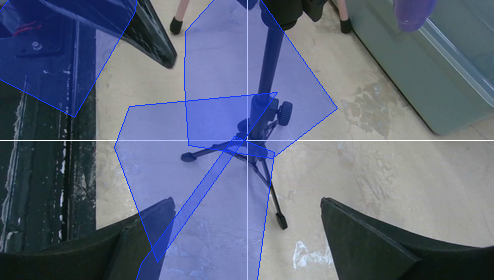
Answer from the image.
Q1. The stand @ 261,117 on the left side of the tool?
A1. no

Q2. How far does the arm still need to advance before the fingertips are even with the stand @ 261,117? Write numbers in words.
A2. one hundred four millimetres

